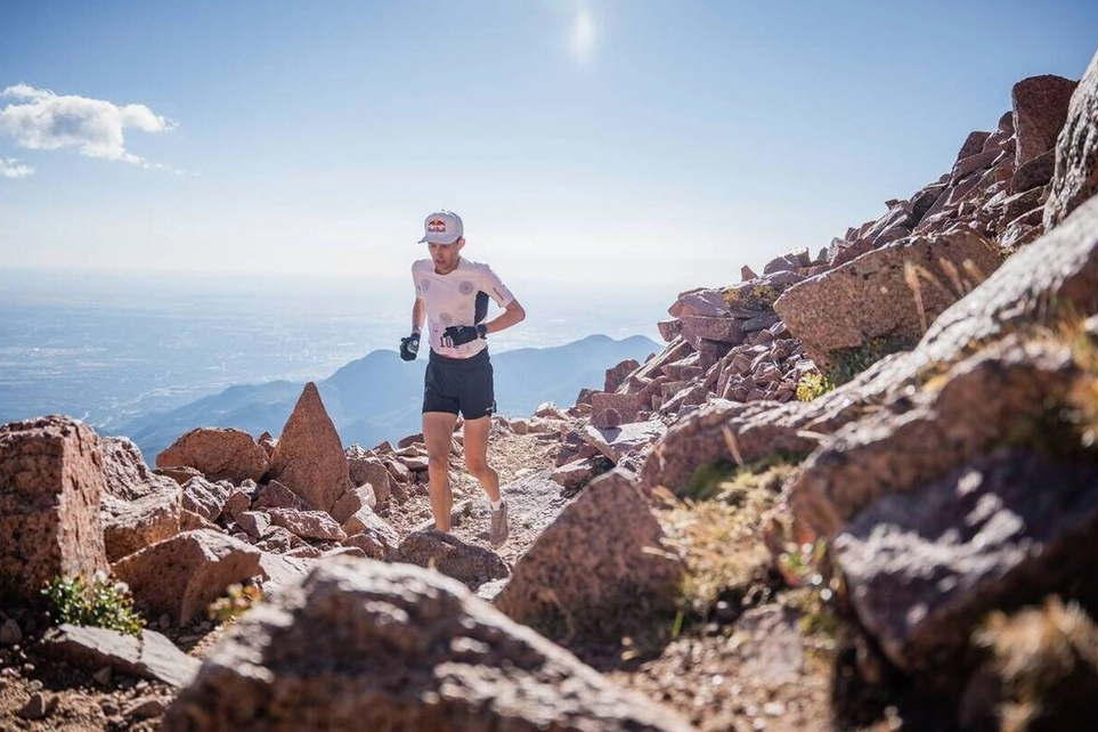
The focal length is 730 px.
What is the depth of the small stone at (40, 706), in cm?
433.6
